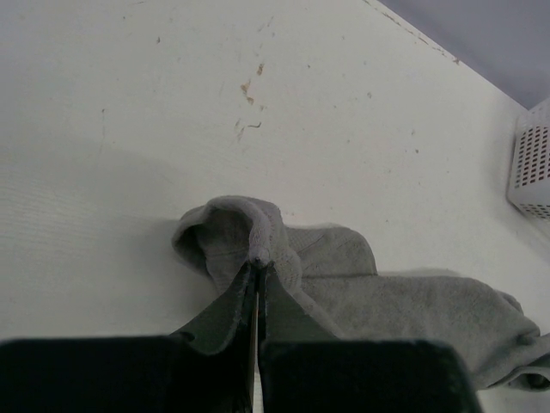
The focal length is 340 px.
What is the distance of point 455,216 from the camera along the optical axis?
50.2 centimetres

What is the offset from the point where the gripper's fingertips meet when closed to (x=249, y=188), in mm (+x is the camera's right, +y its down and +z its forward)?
(-23, -46, 191)

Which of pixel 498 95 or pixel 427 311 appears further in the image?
pixel 498 95

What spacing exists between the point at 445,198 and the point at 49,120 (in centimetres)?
49.0

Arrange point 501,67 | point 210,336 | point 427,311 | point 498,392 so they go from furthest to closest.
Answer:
point 501,67 → point 498,392 → point 427,311 → point 210,336

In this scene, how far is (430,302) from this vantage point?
1.338ft

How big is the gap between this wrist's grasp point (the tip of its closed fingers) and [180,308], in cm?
17.2

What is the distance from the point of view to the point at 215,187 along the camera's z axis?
32.1cm

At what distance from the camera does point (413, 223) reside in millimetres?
452

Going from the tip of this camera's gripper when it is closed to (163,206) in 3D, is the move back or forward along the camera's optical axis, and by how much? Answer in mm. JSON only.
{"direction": "forward", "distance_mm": 147}

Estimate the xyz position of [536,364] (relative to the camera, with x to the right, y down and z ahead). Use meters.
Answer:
(0.355, 0.215, 0.460)

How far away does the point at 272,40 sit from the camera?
0.38 meters

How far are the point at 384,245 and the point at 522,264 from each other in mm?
336

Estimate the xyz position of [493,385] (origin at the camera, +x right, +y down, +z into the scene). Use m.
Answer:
(0.285, 0.235, 0.443)

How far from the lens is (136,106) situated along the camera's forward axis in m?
0.30

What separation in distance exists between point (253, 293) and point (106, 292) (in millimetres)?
209

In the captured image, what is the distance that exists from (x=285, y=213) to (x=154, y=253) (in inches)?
5.40

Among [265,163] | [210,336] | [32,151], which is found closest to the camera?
[210,336]

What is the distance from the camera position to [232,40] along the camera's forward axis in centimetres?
35.5

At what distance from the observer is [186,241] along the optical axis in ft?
0.90

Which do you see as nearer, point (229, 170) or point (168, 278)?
point (168, 278)

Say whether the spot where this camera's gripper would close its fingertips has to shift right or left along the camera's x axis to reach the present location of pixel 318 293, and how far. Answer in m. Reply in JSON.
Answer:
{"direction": "right", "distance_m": 0.046}

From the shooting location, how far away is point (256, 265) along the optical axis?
0.13 m

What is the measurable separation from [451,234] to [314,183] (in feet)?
0.82

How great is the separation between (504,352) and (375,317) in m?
0.23

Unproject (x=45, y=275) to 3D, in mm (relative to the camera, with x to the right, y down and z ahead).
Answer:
(-175, 49, 245)

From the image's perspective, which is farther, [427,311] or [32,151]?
[427,311]
